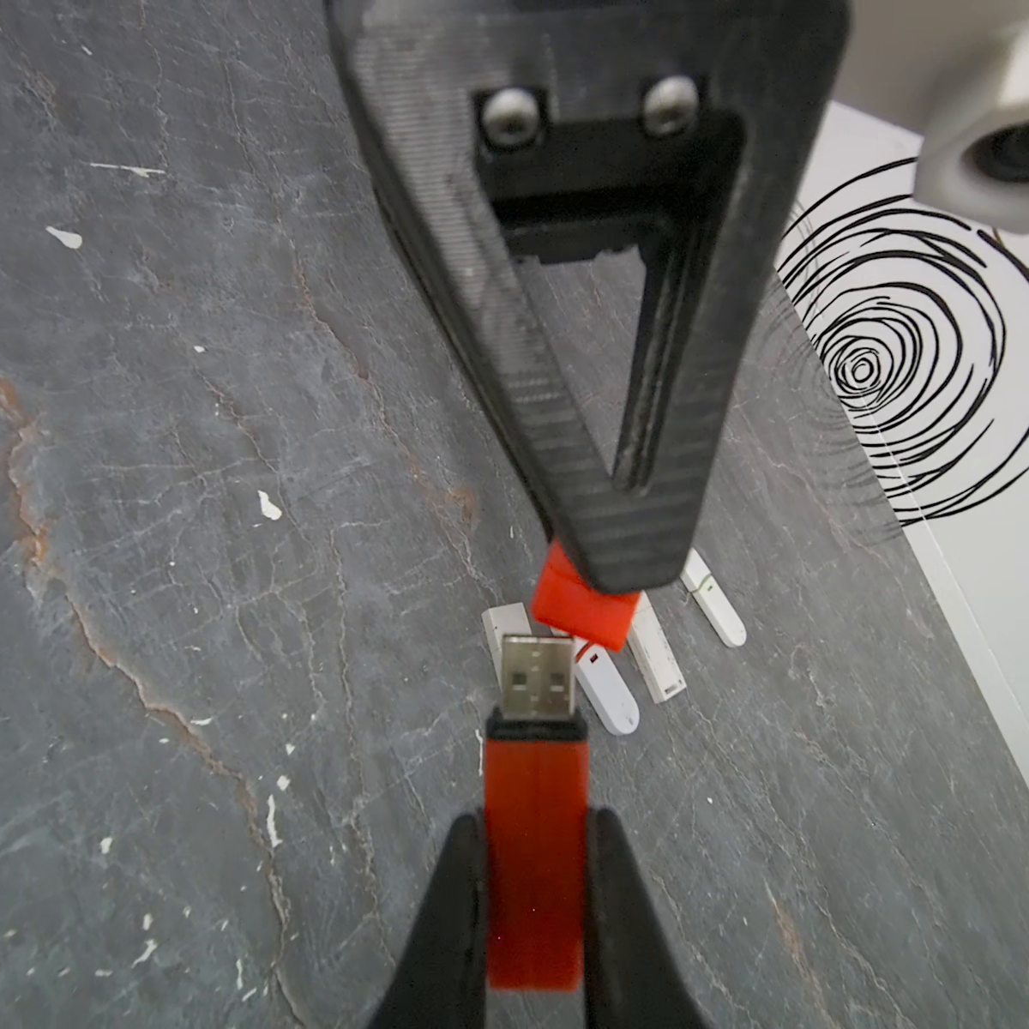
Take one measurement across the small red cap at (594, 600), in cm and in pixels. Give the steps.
Physical size ≈ 1.7 cm
Edges: (540, 579), (633, 616)
Apparent size = √((633 − 540)² + (616 − 579)²) = 100 px
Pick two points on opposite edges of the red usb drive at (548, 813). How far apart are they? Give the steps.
Physical size ≈ 1.6 cm
Edges: (484, 813), (586, 813)
Apparent size = 586 − 484 = 102 px
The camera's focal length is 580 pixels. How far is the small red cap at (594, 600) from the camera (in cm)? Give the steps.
Depth = focal length × physical size ÷ apparent size = 580 × 1.7 ÷ 100 = 9.9 cm
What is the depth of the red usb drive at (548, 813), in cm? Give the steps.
Depth = focal length × physical size ÷ apparent size = 580 × 1.6 ÷ 102 = 9.1 cm
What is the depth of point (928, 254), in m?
0.524
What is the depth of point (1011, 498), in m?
0.489
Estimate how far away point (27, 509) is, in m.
0.172
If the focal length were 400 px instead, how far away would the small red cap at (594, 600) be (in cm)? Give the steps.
Depth = focal length × physical size ÷ apparent size = 400 × 1.7 ÷ 100 = 6.8 cm
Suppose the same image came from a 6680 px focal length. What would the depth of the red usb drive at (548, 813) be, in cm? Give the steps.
Depth = focal length × physical size ÷ apparent size = 6680 × 1.6 ÷ 102 = 104.8 cm
